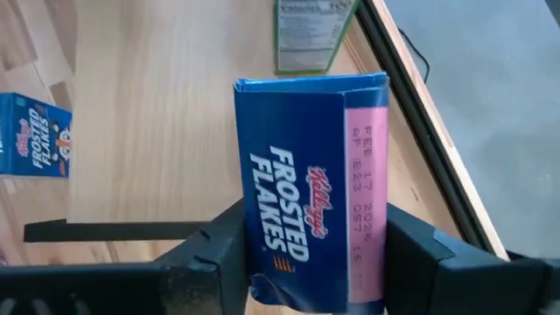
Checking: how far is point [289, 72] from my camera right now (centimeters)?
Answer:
21.9 cm
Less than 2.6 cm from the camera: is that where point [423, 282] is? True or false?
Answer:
false
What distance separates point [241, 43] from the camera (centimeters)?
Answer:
22.0 cm
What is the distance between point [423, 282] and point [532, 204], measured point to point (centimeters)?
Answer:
156.1 cm
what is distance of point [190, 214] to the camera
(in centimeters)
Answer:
20.5 cm
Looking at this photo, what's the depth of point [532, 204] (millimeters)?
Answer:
1219 mm
